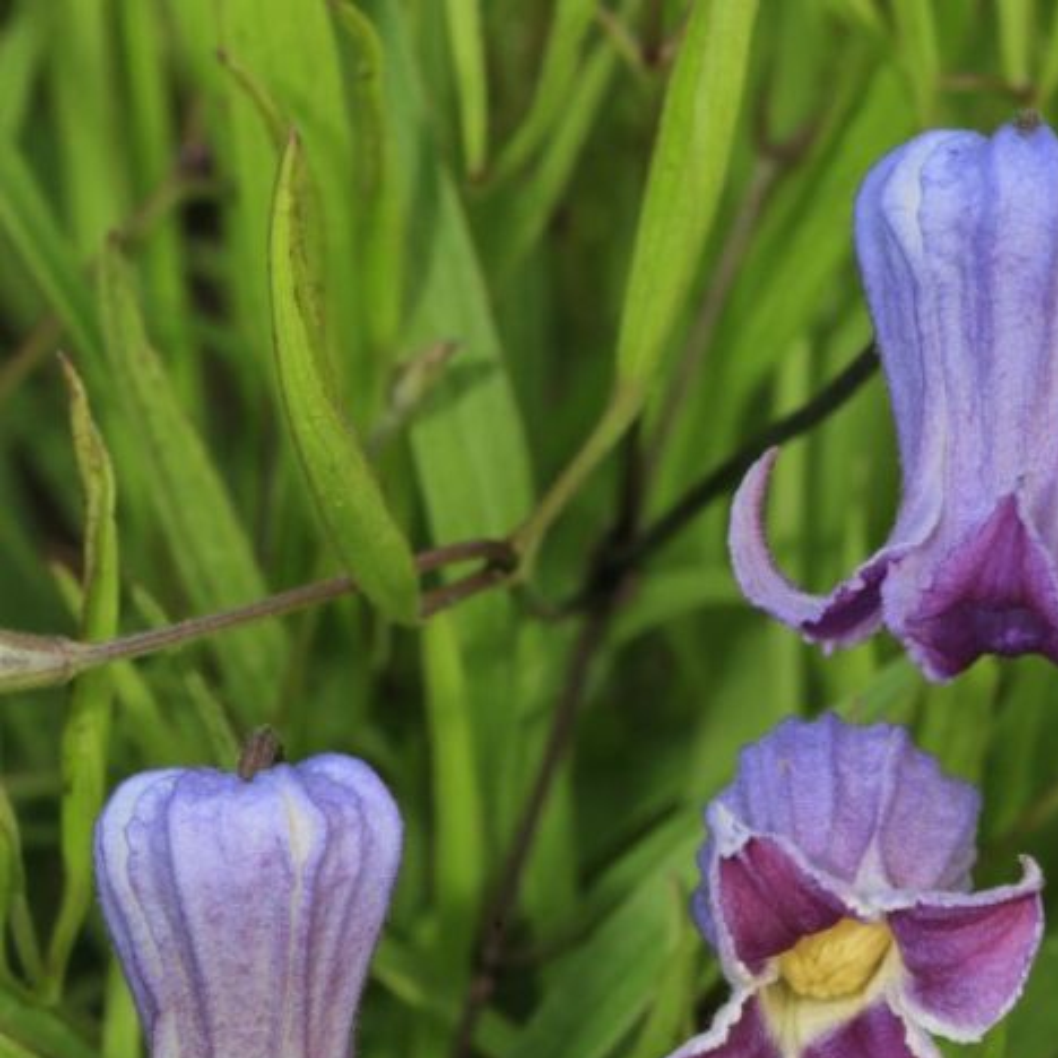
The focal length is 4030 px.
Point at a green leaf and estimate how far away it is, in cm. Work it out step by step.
Position in the image: (324, 414)
Opposite edges: (288, 143), (392, 618)
Apparent size = sqrt((392 - 288)**2 + (618 - 143)**2) = 486 px
Actual size ~ 2.8 cm
Depth = focal length * actual size / apparent size = 4030 * 2.8 / 486 = 23.2 cm
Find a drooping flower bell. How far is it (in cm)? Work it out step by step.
Position in the image: (1016, 408)
Opposite edges: (998, 652), (1034, 123)
Apparent size = sqrt((1034 - 998)**2 + (652 - 123)**2) = 530 px
Actual size ~ 3.0 cm
Depth = focal length * actual size / apparent size = 4030 * 3.0 / 530 = 22.8 cm
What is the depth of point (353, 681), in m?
0.302
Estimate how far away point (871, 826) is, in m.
0.233
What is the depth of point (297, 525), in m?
0.296
